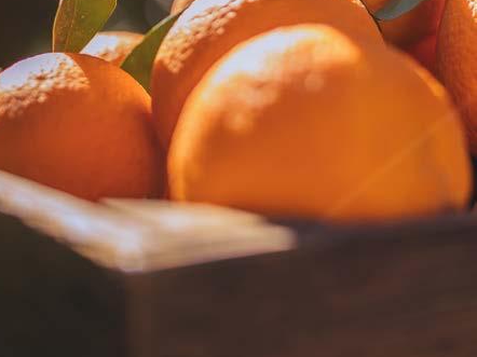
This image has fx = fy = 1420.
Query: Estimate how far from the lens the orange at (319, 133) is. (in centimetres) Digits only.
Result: 37.8
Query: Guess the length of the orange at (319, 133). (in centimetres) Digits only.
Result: 7.7
